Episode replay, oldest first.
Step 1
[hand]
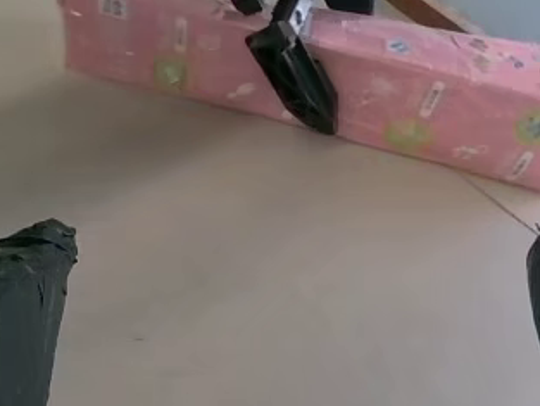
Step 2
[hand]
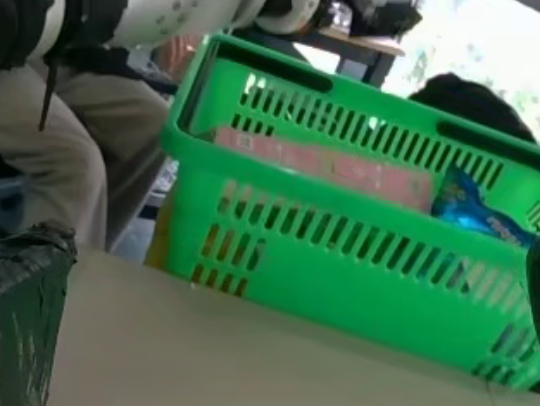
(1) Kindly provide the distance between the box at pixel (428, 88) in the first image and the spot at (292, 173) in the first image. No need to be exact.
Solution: 7 cm.
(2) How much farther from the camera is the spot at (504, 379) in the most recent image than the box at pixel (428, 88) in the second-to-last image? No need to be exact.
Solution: 21 cm.
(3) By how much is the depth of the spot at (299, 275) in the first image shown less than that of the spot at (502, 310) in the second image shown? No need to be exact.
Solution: 21 cm.
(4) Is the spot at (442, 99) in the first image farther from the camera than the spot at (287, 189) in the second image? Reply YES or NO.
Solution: NO.
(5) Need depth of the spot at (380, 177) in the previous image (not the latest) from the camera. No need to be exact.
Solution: 31 cm.
